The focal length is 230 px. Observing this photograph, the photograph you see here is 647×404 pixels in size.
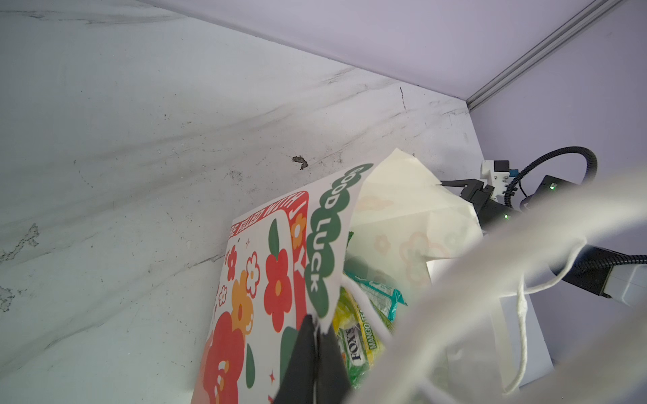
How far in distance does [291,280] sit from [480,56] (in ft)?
2.58

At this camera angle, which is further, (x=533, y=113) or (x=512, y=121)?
(x=512, y=121)

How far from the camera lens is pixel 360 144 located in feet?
1.67

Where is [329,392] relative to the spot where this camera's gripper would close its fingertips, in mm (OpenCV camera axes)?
(4, -4, -35)

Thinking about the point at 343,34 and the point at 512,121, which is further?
the point at 512,121

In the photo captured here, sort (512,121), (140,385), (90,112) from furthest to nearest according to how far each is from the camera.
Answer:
(512,121)
(90,112)
(140,385)

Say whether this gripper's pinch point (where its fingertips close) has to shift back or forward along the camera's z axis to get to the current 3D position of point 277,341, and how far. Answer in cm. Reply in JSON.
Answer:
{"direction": "forward", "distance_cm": 2.7}

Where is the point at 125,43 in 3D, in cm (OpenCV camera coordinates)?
(-32.3, -24.3, 38.1)

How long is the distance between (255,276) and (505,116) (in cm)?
85.4

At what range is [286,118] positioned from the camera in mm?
457

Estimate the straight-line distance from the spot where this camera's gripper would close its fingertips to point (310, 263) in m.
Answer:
0.03

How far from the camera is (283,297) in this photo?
0.424 feet

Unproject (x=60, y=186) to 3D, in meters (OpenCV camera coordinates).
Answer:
(-0.331, -0.014, 0.293)

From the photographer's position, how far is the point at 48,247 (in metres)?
0.27

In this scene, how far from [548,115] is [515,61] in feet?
0.57

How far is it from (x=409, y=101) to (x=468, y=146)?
22.3 centimetres

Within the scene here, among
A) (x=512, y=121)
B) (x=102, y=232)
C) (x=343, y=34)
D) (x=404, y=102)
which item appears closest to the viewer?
(x=102, y=232)

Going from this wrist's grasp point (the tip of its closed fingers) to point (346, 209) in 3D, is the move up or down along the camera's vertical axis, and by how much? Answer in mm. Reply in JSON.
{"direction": "up", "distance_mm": 46}

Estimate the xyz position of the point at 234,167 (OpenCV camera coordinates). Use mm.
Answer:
(-142, -48, 385)

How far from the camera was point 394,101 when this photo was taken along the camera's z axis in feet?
1.98

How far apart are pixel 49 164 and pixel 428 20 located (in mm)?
728

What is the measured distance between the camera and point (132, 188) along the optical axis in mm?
322

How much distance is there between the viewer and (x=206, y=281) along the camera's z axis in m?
0.32

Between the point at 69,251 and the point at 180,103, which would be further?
the point at 180,103

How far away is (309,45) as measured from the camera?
1.785 feet

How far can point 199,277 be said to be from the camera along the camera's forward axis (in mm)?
318

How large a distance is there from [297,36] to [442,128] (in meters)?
0.45
